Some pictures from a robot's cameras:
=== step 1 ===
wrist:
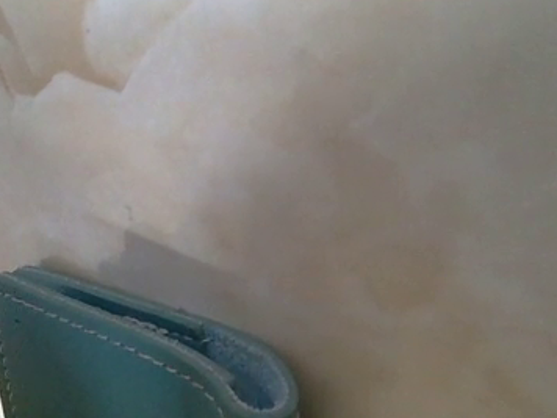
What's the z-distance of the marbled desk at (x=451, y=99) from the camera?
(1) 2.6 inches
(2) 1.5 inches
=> 1
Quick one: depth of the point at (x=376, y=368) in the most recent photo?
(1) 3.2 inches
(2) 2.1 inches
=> 1
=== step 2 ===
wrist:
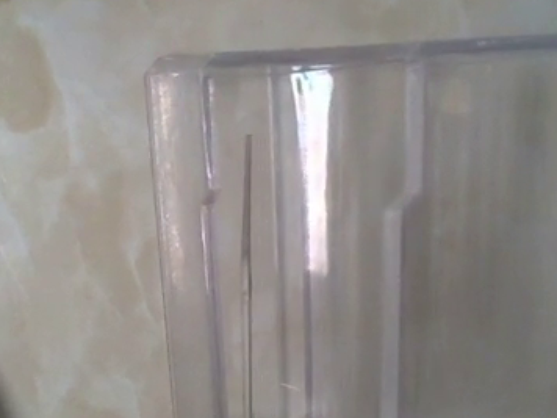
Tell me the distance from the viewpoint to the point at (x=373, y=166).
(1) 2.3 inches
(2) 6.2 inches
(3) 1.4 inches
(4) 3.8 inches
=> 2
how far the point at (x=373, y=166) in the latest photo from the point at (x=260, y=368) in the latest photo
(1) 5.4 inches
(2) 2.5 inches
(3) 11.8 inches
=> 2
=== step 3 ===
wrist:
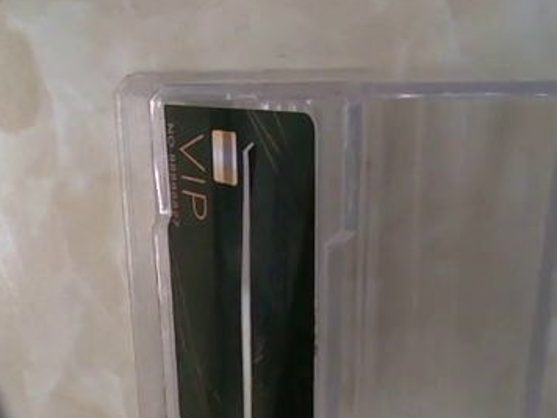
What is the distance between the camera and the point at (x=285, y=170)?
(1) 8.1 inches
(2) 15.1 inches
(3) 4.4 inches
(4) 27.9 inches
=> 3
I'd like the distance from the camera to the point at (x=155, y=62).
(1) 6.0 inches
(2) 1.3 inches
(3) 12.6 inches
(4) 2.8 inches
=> 1
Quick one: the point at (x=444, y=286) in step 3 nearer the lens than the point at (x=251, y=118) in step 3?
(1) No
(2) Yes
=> 1
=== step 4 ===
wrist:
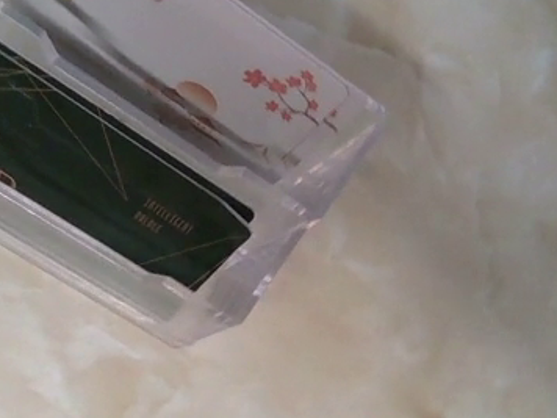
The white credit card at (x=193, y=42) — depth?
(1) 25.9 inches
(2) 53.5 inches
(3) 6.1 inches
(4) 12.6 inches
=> 3
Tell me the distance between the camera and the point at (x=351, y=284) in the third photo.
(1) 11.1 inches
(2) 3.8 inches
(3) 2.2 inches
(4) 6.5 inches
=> 4
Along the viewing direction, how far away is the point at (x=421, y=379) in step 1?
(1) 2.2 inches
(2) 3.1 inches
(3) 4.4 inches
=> 2
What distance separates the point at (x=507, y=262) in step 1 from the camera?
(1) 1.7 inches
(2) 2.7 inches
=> 2
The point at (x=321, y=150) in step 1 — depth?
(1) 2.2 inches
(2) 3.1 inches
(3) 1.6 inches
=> 2
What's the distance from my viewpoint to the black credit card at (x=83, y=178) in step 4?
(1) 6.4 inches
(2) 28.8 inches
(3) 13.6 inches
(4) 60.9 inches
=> 1
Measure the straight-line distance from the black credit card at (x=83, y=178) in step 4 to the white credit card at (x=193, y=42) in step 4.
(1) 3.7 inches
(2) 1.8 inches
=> 2
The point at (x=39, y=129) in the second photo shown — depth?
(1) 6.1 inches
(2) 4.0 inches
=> 1
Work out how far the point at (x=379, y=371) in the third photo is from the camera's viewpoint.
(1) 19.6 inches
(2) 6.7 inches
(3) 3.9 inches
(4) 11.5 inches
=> 2
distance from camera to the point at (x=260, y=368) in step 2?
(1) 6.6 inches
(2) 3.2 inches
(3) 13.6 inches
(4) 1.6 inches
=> 1
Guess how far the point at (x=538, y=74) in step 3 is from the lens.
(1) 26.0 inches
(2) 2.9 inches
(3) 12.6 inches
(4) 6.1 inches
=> 4
